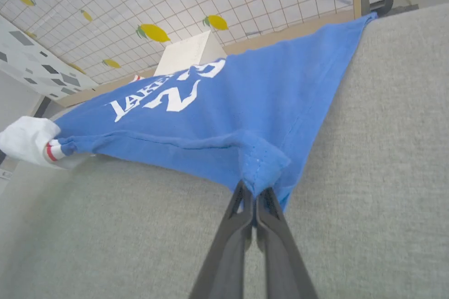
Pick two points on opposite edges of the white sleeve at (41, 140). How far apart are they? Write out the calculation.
Actual size ~ 5.5 cm
Endpoints: (34, 164), (48, 118)
Size in the image = sqrt((48 - 34)**2 + (164 - 118)**2) = 48 px
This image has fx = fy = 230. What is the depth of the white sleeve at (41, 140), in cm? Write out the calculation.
Depth = focal length * actual size / size in the image = 230 * 5.5 / 48 = 26.4 cm
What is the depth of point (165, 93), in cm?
30.5
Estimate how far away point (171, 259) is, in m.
0.192
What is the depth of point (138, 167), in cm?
26.5
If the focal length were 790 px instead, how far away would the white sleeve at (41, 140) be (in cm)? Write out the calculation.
Depth = focal length * actual size / size in the image = 790 * 5.5 / 48 = 90.5 cm
